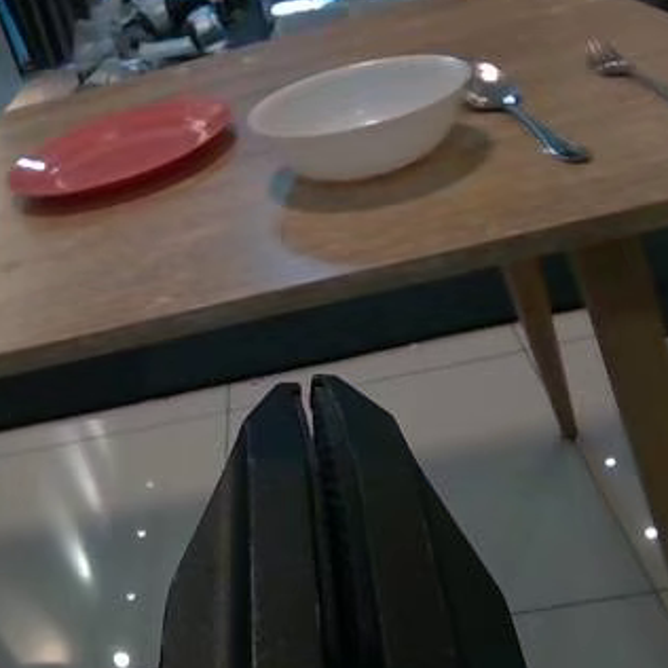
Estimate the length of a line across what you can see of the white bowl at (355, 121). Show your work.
Physical size ≈ 12.9 cm
Edge pixels: (271, 143), (461, 95)
Apparent size = sqrt((461 - 271)^2 + (143 - 95)^2) = 196 px
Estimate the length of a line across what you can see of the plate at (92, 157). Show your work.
Physical size ≈ 21.6 cm
Edge pixels: (9, 186), (229, 112)
Apparent size = sqrt((229 - 9)^2 + (186 - 112)^2) = 232 px
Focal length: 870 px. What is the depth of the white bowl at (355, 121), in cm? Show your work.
Depth = focal length * physical size / apparent size = 870 * 12.9 / 196 = 57.3 cm
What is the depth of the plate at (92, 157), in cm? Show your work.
Depth = focal length * physical size / apparent size = 870 * 21.6 / 232 = 81.0 cm
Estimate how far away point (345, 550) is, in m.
0.076
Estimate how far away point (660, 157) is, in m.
0.511
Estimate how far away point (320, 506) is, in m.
0.082
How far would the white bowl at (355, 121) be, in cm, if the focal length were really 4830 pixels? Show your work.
Depth = focal length * physical size / apparent size = 4830 * 12.9 / 196 = 317.9 cm
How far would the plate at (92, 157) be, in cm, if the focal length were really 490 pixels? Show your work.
Depth = focal length * physical size / apparent size = 490 * 21.6 / 232 = 45.6 cm
